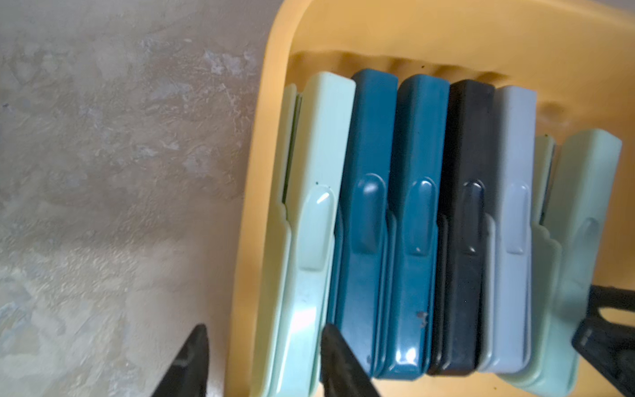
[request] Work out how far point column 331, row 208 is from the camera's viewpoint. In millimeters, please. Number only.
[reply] 136
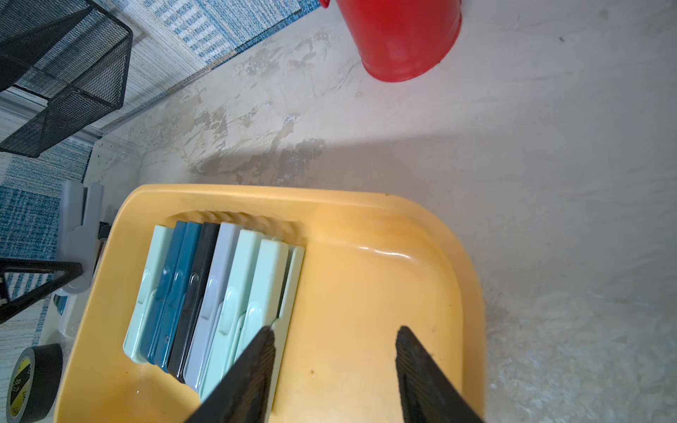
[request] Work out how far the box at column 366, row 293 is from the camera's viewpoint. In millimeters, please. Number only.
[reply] 188
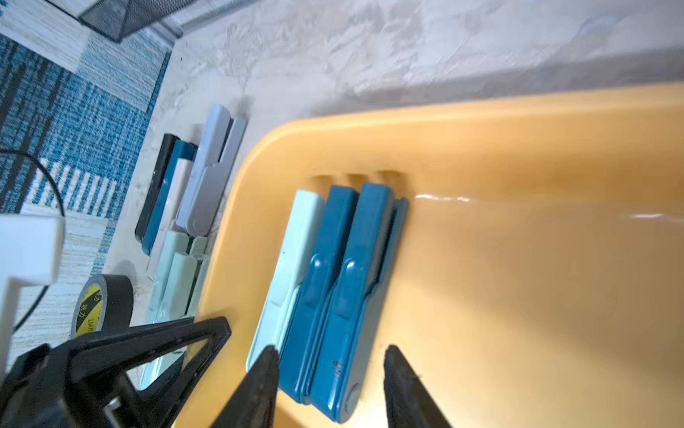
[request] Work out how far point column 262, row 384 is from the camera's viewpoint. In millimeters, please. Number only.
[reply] 73
